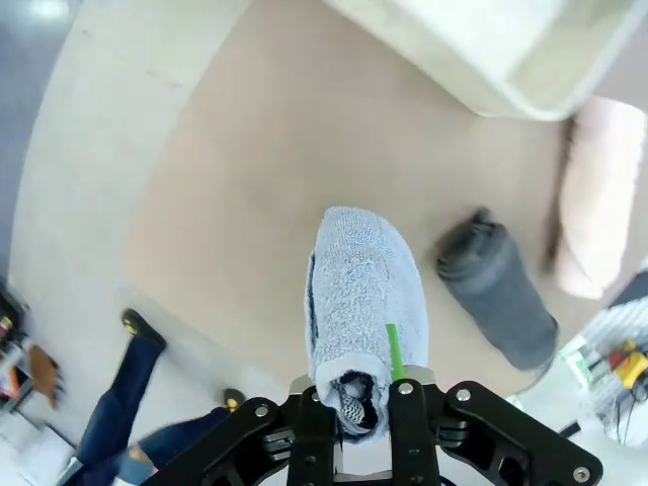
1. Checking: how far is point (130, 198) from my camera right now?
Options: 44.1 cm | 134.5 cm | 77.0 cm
134.5 cm
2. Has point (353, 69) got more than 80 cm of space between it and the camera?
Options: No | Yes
No
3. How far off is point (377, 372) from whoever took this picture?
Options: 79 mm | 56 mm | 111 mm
111 mm
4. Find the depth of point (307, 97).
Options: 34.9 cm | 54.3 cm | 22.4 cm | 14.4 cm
34.9 cm
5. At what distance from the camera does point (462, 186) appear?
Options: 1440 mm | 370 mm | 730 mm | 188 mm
370 mm
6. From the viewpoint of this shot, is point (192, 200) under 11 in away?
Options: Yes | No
No
